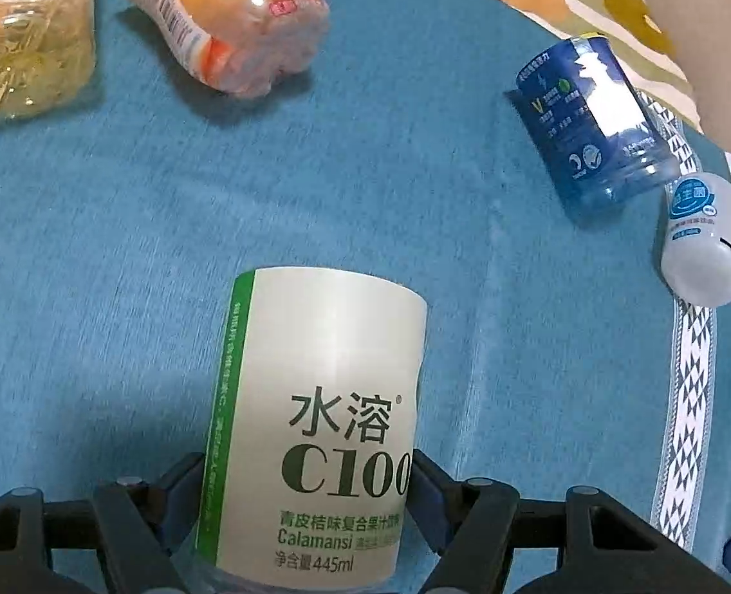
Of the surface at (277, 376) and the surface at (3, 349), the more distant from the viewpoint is the surface at (3, 349).
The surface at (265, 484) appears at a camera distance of 4.2 inches.
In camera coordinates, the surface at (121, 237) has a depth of 6.4 inches.
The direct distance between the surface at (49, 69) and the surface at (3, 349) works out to 4.2 inches.
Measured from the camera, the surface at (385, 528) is 4.4 inches away.
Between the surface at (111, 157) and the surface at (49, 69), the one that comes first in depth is the surface at (49, 69).
